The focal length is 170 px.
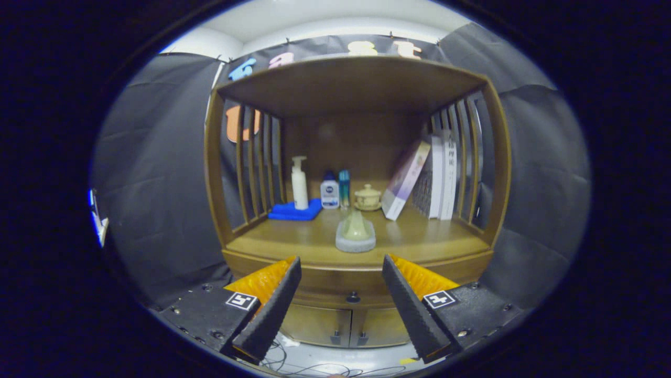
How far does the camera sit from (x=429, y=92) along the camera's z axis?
0.949 feet

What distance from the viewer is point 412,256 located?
24.2 centimetres

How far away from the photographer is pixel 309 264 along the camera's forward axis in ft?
0.790

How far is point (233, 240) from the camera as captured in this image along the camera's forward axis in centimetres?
29.8

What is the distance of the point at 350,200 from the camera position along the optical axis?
0.567 metres

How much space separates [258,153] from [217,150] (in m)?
0.168

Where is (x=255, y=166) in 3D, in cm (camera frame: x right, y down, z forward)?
(-24.0, -8.1, 43.2)

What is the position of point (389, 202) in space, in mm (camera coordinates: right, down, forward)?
(133, 35, 444)

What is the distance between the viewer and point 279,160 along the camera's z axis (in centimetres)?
55.4

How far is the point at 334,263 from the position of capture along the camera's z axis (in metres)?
0.243

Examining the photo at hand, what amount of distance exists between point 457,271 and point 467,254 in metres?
0.038

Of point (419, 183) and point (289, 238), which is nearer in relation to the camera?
point (289, 238)

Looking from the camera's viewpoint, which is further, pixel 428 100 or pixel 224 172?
pixel 224 172

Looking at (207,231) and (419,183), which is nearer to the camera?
(419,183)

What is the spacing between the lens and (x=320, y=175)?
573mm

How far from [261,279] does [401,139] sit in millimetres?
558

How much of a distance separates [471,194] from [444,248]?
16.3 centimetres

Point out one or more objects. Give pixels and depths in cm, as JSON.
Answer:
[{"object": "small dark knob", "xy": [353, 297], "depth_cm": 23.0}, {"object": "small bottle", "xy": [329, 193], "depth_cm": 53.6}, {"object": "countertop", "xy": [314, 247], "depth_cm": 29.7}, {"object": "grey dish", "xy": [355, 239], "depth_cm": 27.4}, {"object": "lidded cup", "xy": [367, 198], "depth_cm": 48.7}, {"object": "pump bottle", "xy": [299, 184], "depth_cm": 50.3}]
